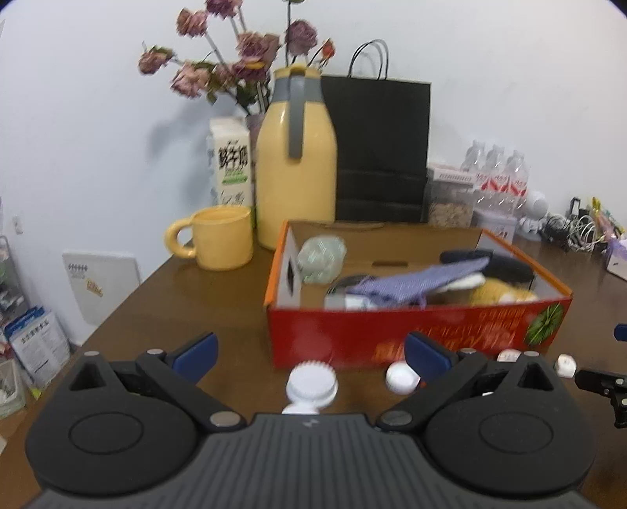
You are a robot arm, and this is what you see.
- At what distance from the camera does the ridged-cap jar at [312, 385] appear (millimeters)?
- 214 mm
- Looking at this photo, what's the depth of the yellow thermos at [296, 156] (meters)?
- 0.412 m
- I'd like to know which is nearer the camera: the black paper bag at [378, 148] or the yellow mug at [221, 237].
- The yellow mug
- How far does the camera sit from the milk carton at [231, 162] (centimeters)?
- 52.1 cm
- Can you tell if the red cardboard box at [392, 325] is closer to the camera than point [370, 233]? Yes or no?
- Yes
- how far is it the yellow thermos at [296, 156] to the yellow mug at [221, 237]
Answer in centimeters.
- 16.0 cm
